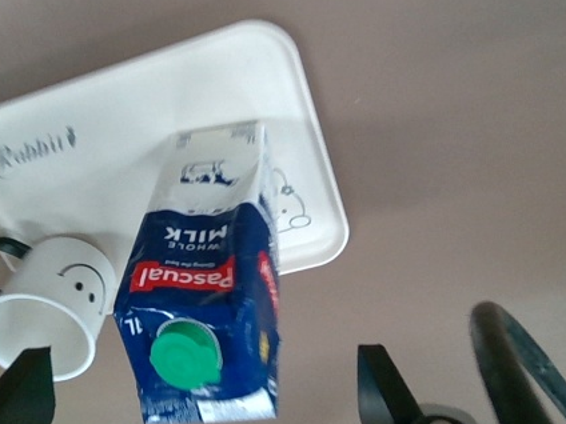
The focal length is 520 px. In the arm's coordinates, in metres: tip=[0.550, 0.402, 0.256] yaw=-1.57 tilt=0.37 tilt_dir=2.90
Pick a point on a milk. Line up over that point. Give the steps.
Milk: pixel (203, 298)
Spot straight below the gripper: (251, 88)
Gap right in the image ~ -0.011 m
Gap up in the image ~ -0.035 m
Image right, in the arm's axes = (cos(yaw), sin(yaw)) = (cos(-1.57), sin(-1.57)) = (0.001, -1.000)
Image up, in the arm's axes = (-sin(yaw), cos(yaw)) = (1.000, 0.001)
Move = gap right * image right + gap up * image up = -0.011 * (0.001, -1.000) + (-0.035) * (1.000, 0.001) = (-0.035, 0.011) m
Target = tip + move = (0.550, 0.402) + (-0.035, 0.011) = (0.515, 0.413) m
Distance to move = sqrt((-0.035)**2 + 0.011**2) = 0.037 m
Lined up to begin with (within 0.02 m)? 0.037 >= 0.02, so no
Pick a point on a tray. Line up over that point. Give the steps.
Tray: pixel (75, 158)
Spot straight below the gripper: (251, 88)
Gap right in the image ~ -0.147 m
Gap up in the image ~ -0.061 m
Image right, in the arm's axes = (cos(yaw), sin(yaw)) = (cos(-1.57), sin(-1.57)) = (0.001, -1.000)
Image up, in the arm's axes = (-sin(yaw), cos(yaw)) = (1.000, 0.001)
Move = gap right * image right + gap up * image up = -0.147 * (0.001, -1.000) + (-0.061) * (1.000, 0.001) = (-0.061, 0.147) m
Target = tip + move = (0.550, 0.402) + (-0.061, 0.147) = (0.489, 0.549) m
Distance to move = sqrt((-0.061)**2 + 0.147**2) = 0.159 m
Lined up to begin with (within 0.02 m)? 0.159 >= 0.02, so no
